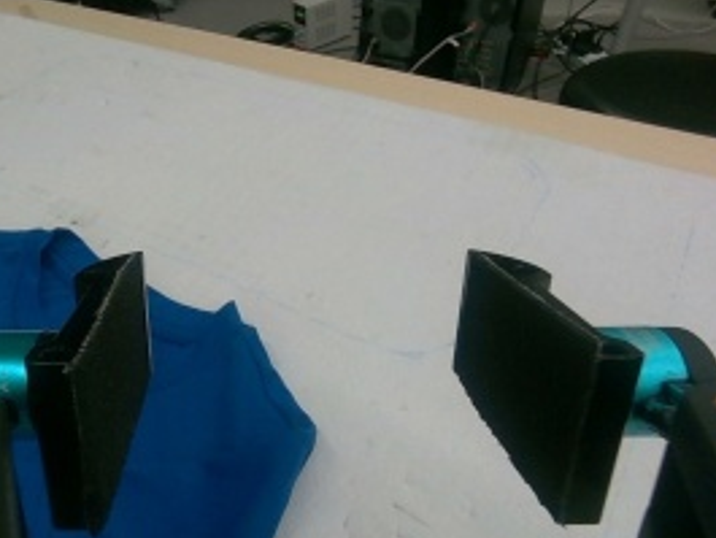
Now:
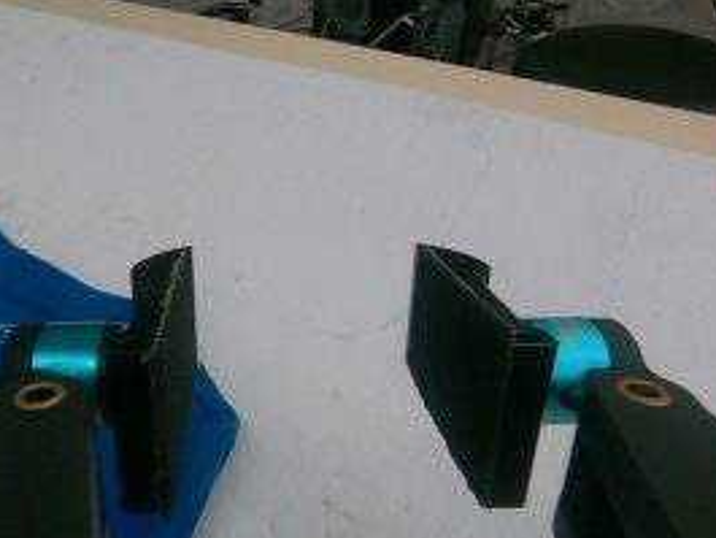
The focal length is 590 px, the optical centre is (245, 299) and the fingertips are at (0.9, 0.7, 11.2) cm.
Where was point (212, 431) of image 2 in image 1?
[292, 436]
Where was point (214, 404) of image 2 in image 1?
[292, 411]
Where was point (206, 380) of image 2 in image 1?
[281, 390]
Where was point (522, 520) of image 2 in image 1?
[585, 531]
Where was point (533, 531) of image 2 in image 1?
out of view
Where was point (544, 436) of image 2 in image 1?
[624, 451]
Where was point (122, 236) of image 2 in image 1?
[199, 253]
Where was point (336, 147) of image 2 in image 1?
[398, 173]
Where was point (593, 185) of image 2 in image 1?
[650, 217]
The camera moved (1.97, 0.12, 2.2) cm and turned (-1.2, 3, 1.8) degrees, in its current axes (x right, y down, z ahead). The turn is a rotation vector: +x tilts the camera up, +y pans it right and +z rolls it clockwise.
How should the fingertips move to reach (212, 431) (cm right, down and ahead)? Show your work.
In image 1: (292, 436)
Lens distortion: small
Corrected for the turn = (292, 436) rotated by (1.2, -3, -1.8) degrees = (265, 422)
Shift in x = 265 - 212 = 53 px
Pixels from centre = 265 - 245 = 20 px
Depth = (focal length * move right - pixels from centre * move ahead) / shift = (590 * 1.97 - 20 * 2.2) / 53 = (1162.3 - 44) / 53 = 1118.3 / 53 = 21.1 cm
Right of the camera = (x - centre x) * depth / focal length = (212 - 245) * 21.1 / 590 = -1.2 cm
Down from the camera = (y - centre y) * depth / focal length = (431 - 299) * 21.1 / 590 = 4.7 cm
Offset = (right, down, depth) - fingertips = (-1.2, 4.7, 21.1) - (0.9, 0.7, 11.2) = (-2.1, 4.0, 9.9) cm
Between the fingers? no
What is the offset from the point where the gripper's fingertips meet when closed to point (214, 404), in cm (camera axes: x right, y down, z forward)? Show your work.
In image 1: (292, 411)
Lens distortion: small
Corrected for the turn = (292, 411) rotated by (1.2, -3, -1.8) degrees = (264, 397)
Shift in x = 264 - 214 = 50 px
Pixels from centre = 264 - 245 = 19 px
Depth = (focal length * move right - pixels from centre * move ahead) / shift = (590 * 1.97 - 19 * 2.2) / 50 = (1162.3 - 41.8) / 50 = 1120.5 / 50 = 22.4 cm
Right of the camera = (x - centre x) * depth / focal length = (214 - 245) * 22.4 / 590 = -1.2 cm
Down from the camera = (y - centre y) * depth / focal length = (404 - 299) * 22.4 / 590 = 4.0 cm
Offset = (right, down, depth) - fingertips = (-1.2, 4.0, 22.4) - (0.9, 0.7, 11.2) = (-2.1, 3.3, 11.2) cm
Between the fingers? no
